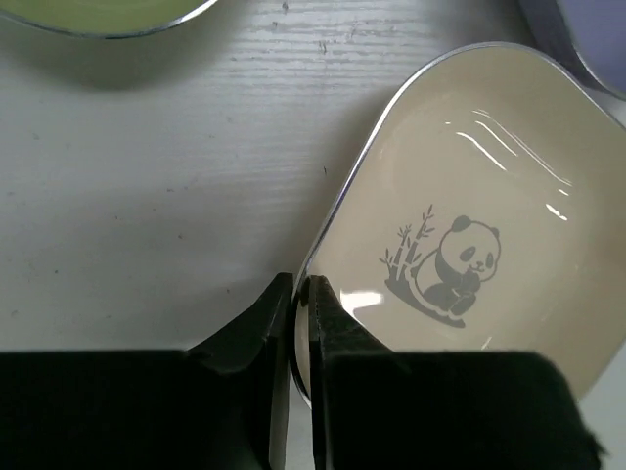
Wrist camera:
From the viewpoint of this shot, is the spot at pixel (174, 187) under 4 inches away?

no

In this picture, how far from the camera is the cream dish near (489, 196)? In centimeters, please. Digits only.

16.2

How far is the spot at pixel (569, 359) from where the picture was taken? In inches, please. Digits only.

7.4

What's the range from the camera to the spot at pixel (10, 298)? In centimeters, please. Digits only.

13.3

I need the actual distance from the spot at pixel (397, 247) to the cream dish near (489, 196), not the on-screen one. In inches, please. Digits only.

1.8

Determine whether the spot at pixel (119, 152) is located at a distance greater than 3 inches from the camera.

yes

